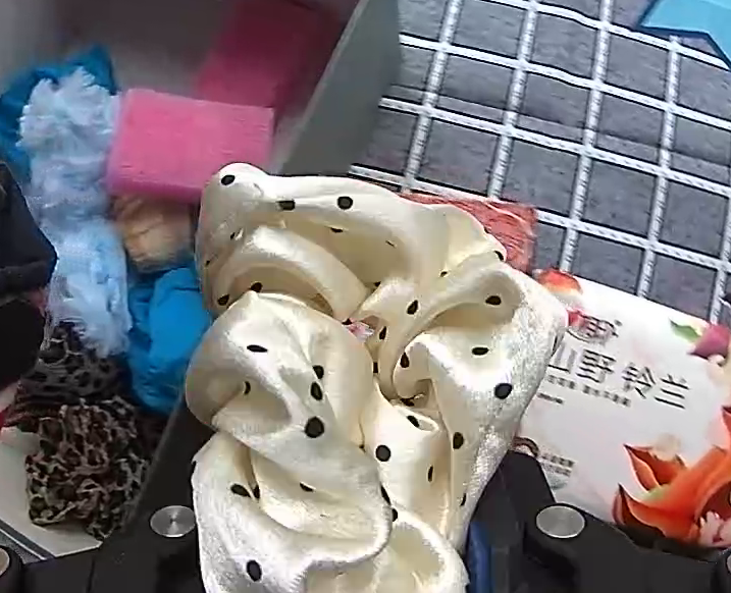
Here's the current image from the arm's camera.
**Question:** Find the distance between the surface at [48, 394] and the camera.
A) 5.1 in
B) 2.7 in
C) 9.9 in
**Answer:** C

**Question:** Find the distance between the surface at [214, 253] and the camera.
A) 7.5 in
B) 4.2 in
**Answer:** B

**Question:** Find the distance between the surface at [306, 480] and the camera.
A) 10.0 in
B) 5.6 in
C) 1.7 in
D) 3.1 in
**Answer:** D

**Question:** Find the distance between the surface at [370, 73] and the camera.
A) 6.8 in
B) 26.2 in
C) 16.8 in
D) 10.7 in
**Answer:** D

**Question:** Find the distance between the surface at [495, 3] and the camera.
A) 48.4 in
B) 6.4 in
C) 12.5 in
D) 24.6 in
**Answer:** C

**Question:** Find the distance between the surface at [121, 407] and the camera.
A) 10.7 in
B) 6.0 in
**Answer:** A

